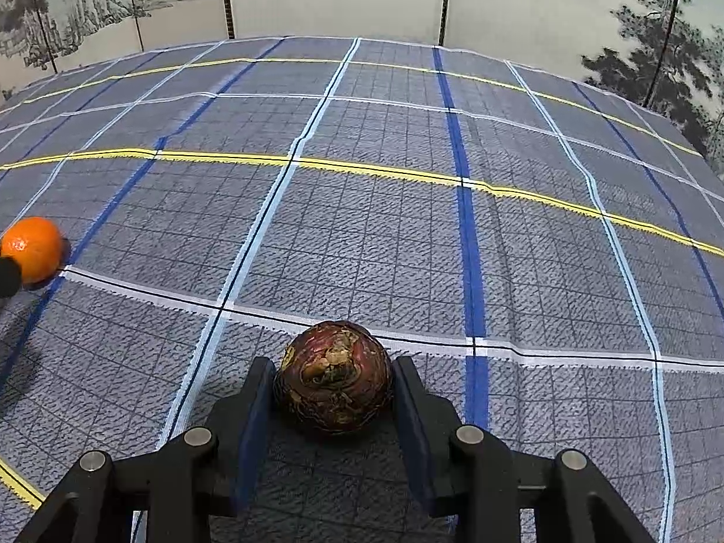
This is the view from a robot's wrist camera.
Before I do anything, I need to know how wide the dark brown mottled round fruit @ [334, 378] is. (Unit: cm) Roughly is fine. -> 3 cm
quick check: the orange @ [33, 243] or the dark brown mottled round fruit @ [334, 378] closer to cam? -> The dark brown mottled round fruit
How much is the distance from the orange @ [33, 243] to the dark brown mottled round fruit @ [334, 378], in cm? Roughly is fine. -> 17 cm
